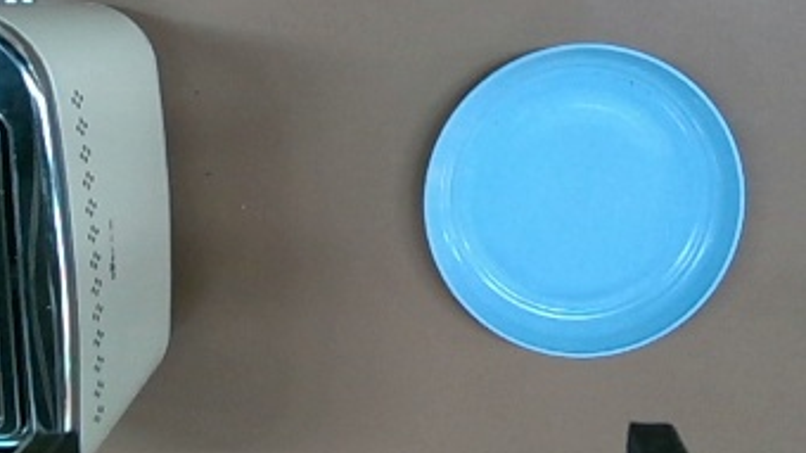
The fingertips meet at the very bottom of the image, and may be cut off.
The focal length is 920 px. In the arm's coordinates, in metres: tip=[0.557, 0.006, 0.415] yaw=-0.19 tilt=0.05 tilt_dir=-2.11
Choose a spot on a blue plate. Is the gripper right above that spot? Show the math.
Blue plate: pixel (584, 195)
Spot straight below the gripper: (415, 110)
Gap right in the image: about 0.106 m
Gap up in the image: about -0.056 m
Image right, in the arm's axes = (cos(yaw), sin(yaw)) = (cos(-0.19), sin(-0.19)) = (0.982, -0.189)
Image up, in the arm's axes = (-sin(yaw), cos(yaw)) = (0.189, 0.982)
Move = gap right * image right + gap up * image up = 0.106 * (0.982, -0.189) + (-0.056) * (0.189, 0.982) = (0.094, -0.075) m
New position = tip + move = (0.557, 0.006) + (0.094, -0.075) = (0.651, -0.069) m
Distance to move = sqrt(0.094^2 + (-0.075)^2) = 0.120 m
Lined up (within 0.02 m)? 0.120 >= 0.02, so no
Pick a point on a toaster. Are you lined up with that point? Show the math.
Toaster: pixel (3, 112)
Spot straight below the gripper: (415, 110)
Gap right in the image: about -0.175 m
Gap up in the image: about 0.029 m
Image right, in the arm's axes = (cos(yaw), sin(yaw)) = (cos(-0.19), sin(-0.19)) = (0.982, -0.189)
Image up, in the arm's axes = (-sin(yaw), cos(yaw)) = (0.189, 0.982)
Move = gap right * image right + gap up * image up = -0.175 * (0.982, -0.189) + 0.029 * (0.189, 0.982) = (-0.166, 0.062) m
New position = tip + move = (0.557, 0.006) + (-0.166, 0.062) = (0.391, 0.068) m
Distance to move = sqrt((-0.166)^2 + 0.062^2) = 0.177 m
Lined up (within 0.02 m)? 0.177 >= 0.02, so no
